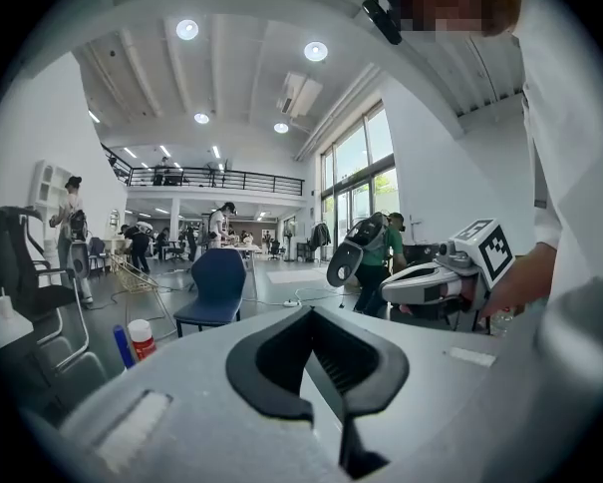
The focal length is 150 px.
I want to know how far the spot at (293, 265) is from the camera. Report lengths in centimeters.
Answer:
477.6 centimeters
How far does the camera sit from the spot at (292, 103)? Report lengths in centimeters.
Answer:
332.5 centimeters
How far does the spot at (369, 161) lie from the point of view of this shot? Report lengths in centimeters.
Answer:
327.9 centimeters
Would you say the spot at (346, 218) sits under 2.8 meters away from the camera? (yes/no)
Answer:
No
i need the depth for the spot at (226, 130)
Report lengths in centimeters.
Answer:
474.2 centimeters
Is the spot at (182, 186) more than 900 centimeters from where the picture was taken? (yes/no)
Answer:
No
